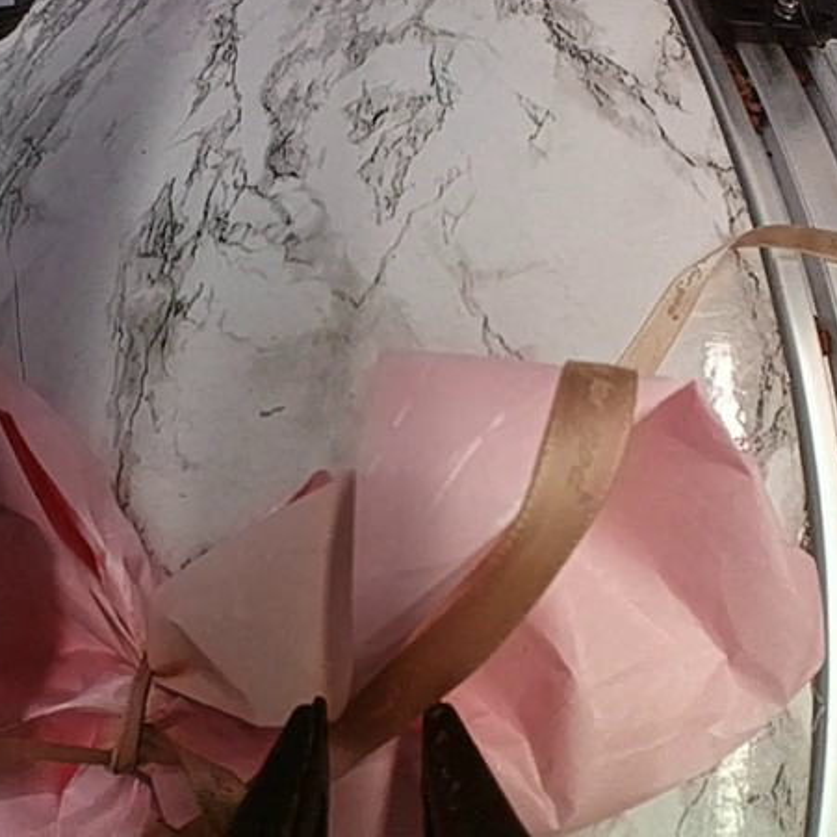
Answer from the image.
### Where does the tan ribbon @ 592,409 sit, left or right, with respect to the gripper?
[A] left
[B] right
[B] right

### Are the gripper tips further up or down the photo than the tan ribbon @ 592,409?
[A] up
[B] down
[B] down

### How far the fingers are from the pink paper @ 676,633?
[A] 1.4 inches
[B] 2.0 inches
[B] 2.0 inches

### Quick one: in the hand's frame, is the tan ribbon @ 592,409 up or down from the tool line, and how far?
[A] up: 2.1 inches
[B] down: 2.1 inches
[A] up: 2.1 inches

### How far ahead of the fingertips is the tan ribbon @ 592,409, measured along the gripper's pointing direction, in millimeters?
11 millimeters.

